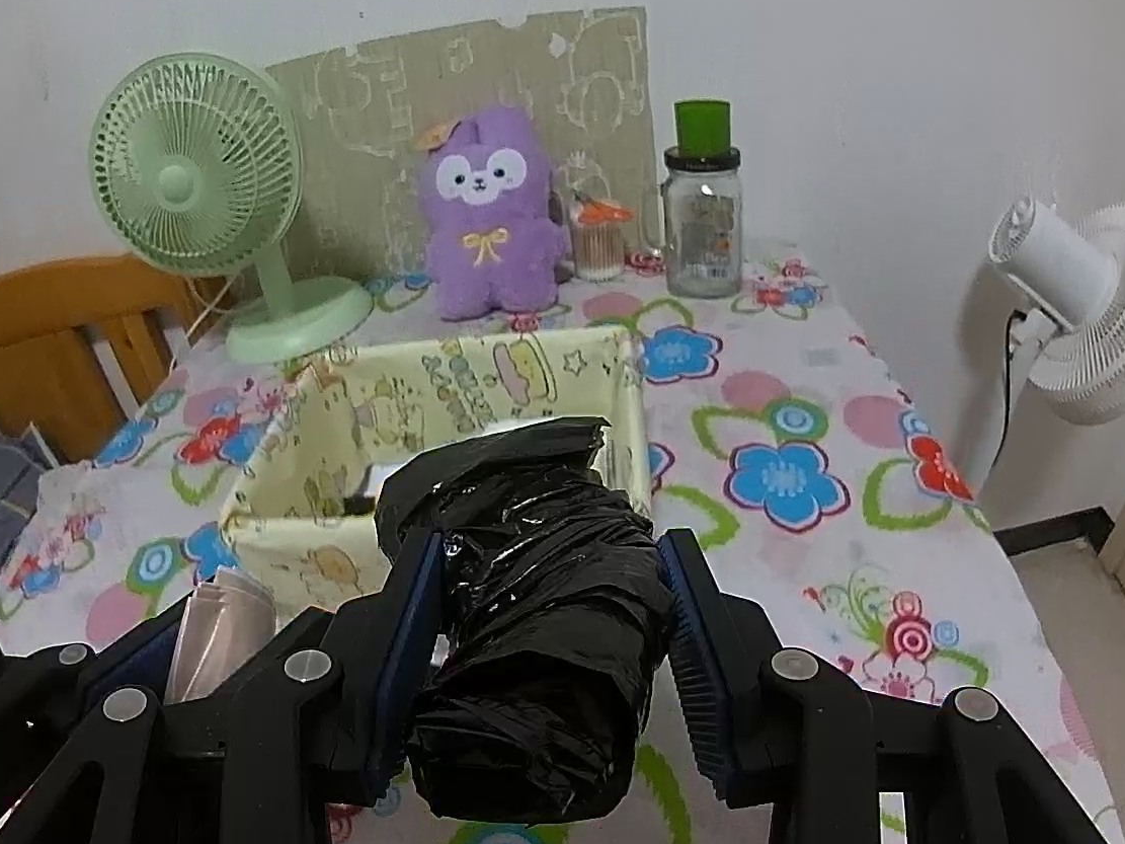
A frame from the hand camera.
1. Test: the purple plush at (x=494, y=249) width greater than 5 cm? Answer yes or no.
yes
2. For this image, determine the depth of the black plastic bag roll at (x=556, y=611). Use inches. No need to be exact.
3 in
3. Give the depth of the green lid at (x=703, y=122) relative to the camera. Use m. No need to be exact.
0.50 m
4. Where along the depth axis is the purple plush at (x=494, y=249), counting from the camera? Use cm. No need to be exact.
57 cm
